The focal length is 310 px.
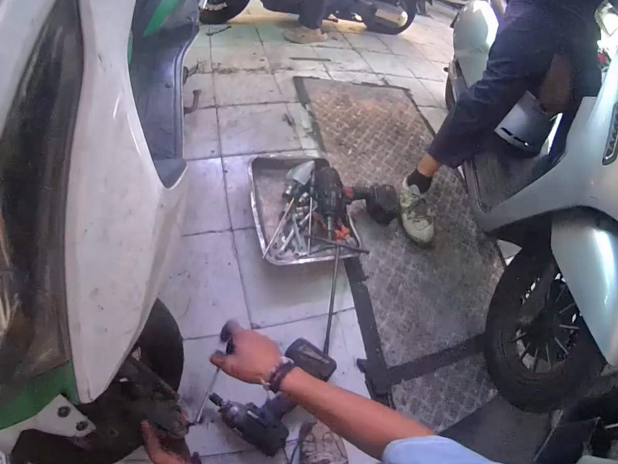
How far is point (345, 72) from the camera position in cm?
153.1

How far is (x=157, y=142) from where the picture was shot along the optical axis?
541mm

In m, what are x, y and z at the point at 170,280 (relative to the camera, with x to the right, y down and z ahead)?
(-0.371, 0.136, 0.783)

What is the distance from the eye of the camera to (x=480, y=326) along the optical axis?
33.92 inches

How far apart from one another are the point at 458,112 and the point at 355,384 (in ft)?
2.729

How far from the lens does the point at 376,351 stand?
775 millimetres

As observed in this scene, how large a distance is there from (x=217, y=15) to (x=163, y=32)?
1.386 m

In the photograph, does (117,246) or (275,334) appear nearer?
(117,246)

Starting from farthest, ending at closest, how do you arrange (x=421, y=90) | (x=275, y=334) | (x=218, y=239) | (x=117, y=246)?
1. (x=421, y=90)
2. (x=218, y=239)
3. (x=275, y=334)
4. (x=117, y=246)

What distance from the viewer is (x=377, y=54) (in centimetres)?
177.9

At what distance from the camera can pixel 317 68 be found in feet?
4.935

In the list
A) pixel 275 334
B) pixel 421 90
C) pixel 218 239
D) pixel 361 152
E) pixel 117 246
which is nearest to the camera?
pixel 117 246

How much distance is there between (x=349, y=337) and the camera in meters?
0.792

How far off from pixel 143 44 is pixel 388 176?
3.045ft

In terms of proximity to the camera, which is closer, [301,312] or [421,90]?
[301,312]

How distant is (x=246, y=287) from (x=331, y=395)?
1.502ft

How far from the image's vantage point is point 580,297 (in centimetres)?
46.4

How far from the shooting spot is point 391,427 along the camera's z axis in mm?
384

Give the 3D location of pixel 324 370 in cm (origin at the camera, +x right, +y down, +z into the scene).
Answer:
(3.6, 32.5, 68.6)

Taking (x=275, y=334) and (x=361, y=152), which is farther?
(x=361, y=152)

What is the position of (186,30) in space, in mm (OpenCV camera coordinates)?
(-339, -549, 687)

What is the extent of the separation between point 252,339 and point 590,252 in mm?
698

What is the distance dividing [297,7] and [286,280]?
1.744 meters
